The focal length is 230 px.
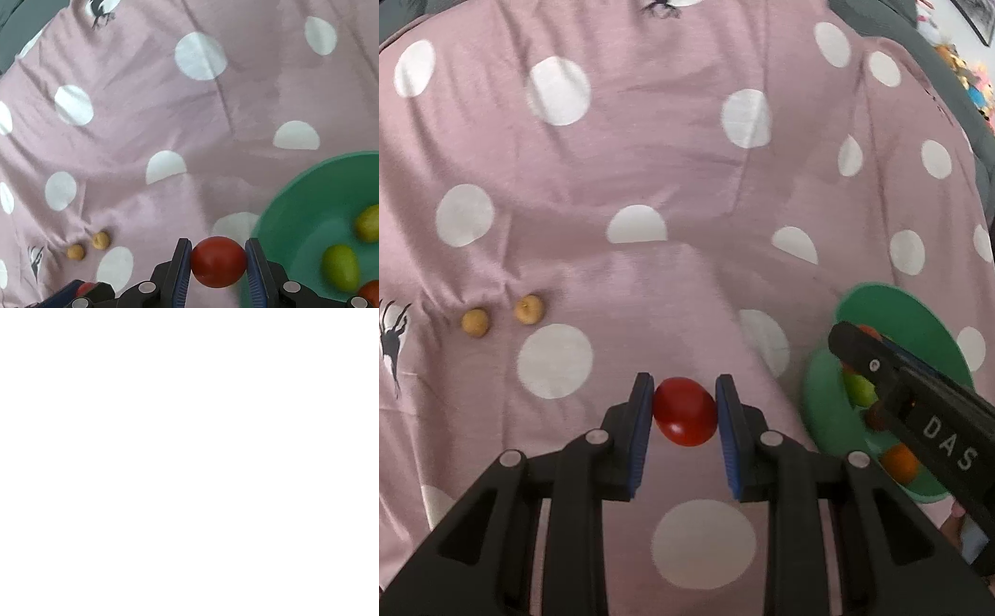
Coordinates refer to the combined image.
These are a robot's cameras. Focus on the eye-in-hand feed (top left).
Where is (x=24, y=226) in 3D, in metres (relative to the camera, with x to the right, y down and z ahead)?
(-0.349, 0.131, 0.363)

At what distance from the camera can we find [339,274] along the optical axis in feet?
0.436

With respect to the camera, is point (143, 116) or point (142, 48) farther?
point (143, 116)

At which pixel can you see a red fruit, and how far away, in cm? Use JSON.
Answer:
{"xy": [375, 295], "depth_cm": 10.5}

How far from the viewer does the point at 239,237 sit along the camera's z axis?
0.725 ft

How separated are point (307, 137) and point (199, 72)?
17.8cm

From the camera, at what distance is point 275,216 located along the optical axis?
0.528ft

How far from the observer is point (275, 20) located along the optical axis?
274 mm

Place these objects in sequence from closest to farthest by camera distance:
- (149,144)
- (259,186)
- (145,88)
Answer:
1. (259,186)
2. (145,88)
3. (149,144)

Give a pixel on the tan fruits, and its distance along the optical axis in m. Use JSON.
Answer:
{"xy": [100, 240], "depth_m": 0.298}

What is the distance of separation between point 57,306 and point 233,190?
8.48 inches

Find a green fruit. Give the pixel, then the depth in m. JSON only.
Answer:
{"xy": [340, 267], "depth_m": 0.135}

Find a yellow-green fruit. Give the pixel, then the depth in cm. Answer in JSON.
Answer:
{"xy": [374, 223], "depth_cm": 14.5}

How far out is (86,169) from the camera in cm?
37.4

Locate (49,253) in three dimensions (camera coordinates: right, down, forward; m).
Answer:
(-0.245, 0.156, 0.307)

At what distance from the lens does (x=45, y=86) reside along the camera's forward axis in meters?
0.305

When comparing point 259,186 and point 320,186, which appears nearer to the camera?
point 320,186

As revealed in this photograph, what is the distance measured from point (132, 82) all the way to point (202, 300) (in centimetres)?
28.4

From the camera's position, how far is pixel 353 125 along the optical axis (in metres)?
0.267

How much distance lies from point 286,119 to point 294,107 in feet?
0.079

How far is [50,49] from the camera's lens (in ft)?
0.955
